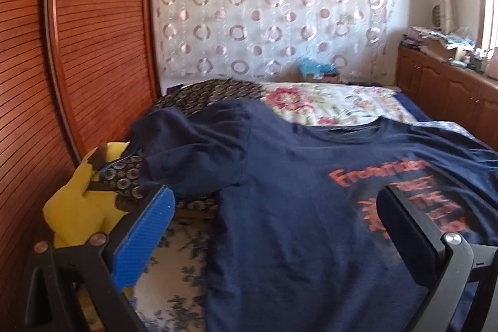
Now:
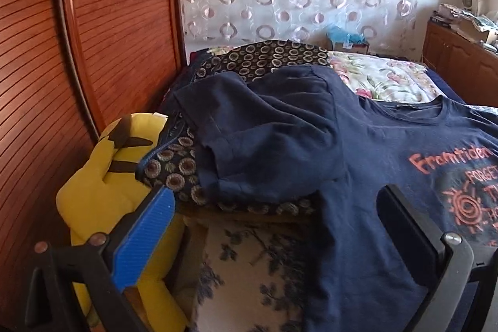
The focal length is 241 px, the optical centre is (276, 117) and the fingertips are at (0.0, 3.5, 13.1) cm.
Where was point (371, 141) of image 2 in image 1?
[288, 159]
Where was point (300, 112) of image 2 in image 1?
[218, 136]
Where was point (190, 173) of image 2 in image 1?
[134, 178]
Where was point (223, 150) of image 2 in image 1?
[154, 162]
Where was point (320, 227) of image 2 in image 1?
[217, 219]
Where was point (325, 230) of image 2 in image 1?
[221, 222]
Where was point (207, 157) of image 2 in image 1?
[145, 167]
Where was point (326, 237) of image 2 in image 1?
[221, 227]
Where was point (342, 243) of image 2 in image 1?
[240, 235]
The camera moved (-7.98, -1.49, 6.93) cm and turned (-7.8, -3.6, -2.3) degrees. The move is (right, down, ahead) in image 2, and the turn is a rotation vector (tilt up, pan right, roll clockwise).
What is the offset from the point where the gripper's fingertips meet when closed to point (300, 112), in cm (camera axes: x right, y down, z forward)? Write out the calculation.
Same point in image 1: (218, 136)
Lens distortion: small
With the camera's turn undone = (218, 136) rotated by (7.8, 3.6, 2.3) degrees = (234, 101)
Disparity in x = 234 - 300 = -66 px
Pixels from centre = 234 - 276 = -42 px
Depth = (focal length × move right - pixels from centre × move ahead) / disparity = (241 × (-7.98) - (-42) × 6.93) / (-66) = (-1923.18 - (-291.06)) / (-66) = -1632.12 / (-66) = 24.7 cm
Right of the camera = (x - centre x) × depth / focal length = (300 - 276) × 24.7 / 241 = 2.5 cm
Down from the camera = (y - centre y) × depth / focal length = (112 - 117) × 24.7 / 241 = -0.5 cm
Offset = (right, down, depth) - fingertips = (2.5, -0.5, 24.7) - (0.0, 3.5, 13.1) = (2.5, -4.0, 11.6) cm
Would the fingertips close on that exact spot? no
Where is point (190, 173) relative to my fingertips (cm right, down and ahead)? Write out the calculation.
Same point in image 1: (134, 178)
Lens distortion: too large to triangulate
Depth by eye ≈ 18.2 cm
Right of the camera ≈ -6.9 cm
Down from the camera ≈ 4.5 cm
Offset = (right, down, depth) - fingertips = (-6.9, 4.5, 18.2) - (0.0, 3.5, 13.1) = (-6.9, 1.0, 5.1) cm
Would the fingertips close on that exact spot? no
